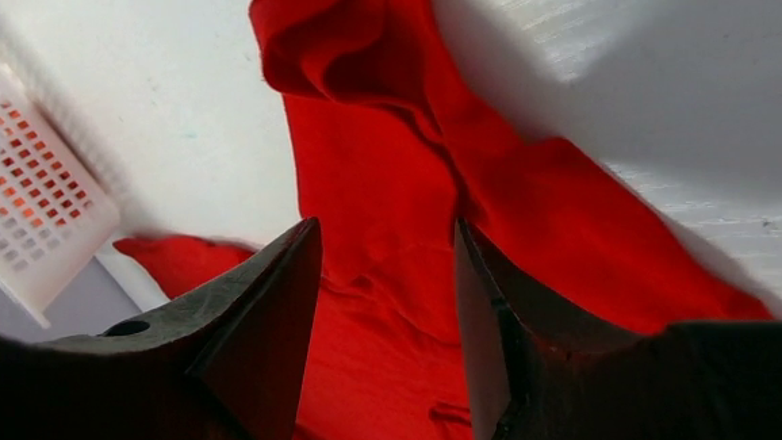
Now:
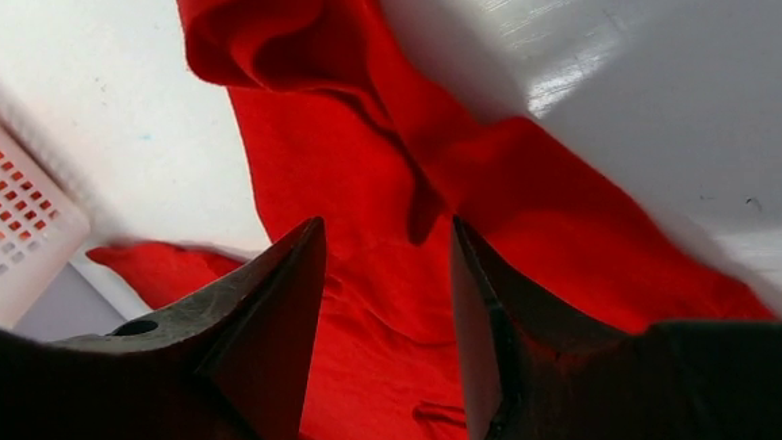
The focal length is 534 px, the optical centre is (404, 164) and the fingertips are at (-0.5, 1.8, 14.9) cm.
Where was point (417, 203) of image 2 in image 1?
[457, 211]
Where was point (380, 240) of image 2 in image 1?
[418, 243]
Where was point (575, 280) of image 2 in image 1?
[600, 290]
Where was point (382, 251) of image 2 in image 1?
[418, 253]
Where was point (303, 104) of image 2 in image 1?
[355, 115]
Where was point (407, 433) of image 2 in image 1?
[420, 434]
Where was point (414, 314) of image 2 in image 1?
[442, 315]
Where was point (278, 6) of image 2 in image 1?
[345, 26]
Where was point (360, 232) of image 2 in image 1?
[398, 235]
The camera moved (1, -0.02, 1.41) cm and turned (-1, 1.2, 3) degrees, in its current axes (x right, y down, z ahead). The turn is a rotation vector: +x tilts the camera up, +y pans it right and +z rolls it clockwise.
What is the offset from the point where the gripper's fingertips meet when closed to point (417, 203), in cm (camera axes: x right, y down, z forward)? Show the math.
Match in image 1: (457, 211)
Lens distortion: small
Corrected for the turn = (457, 211) rotated by (1, -1.2, -3) degrees = (448, 199)
Disparity in x = 448 − 417 = 31 px
Pixels from centre = 448 − 404 = 44 px
Depth = (focal length × move right − pixels from centre × move ahead) ÷ disparity = (534 × 1 − 44 × 1.41) ÷ 31 = (534 − 62.04) ÷ 31 = 471.96 ÷ 31 = 15.2 cm
Right of the camera = (x − centre x) × depth ÷ focal length = (417 − 404) × 15.2 ÷ 534 = 0.4 cm
Down from the camera = (y − centre y) × depth ÷ focal length = (203 − 164) × 15.2 ÷ 534 = 1.1 cm
Offset = (right, down, depth) − fingertips = (0.4, 1.1, 15.2) − (-0.5, 1.8, 14.9) = (0.9, -0.7, 0.3) cm
Between the fingers? maybe
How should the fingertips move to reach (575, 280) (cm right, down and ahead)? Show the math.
Match in image 1: (600, 290)
Lens distortion: small
Corrected for the turn = (600, 290) rotated by (1, -1.2, -3) degrees = (593, 269)
Disparity in x = 593 − 575 = 18 px
Pixels from centre = 593 − 404 = 189 px
Depth = (focal length × move right − pixels from centre × move ahead) ÷ disparity = (534 × 1 − 189 × 1.41) ÷ 18 = (534 − 266.49) ÷ 18 = 267.51 ÷ 18 = 14.9 cm
Right of the camera = (x − centre x) × depth ÷ focal length = (575 − 404) × 14.9 ÷ 534 = 4.8 cm
Down from the camera = (y − centre y) × depth ÷ focal length = (280 − 164) × 14.9 ÷ 534 = 3.2 cm
Offset = (right, down, depth) − fingertips = (4.8, 3.2, 14.9) − (-0.5, 1.8, 14.9) = (5.3, 1.4, 0.0) cm
Between the fingers? no
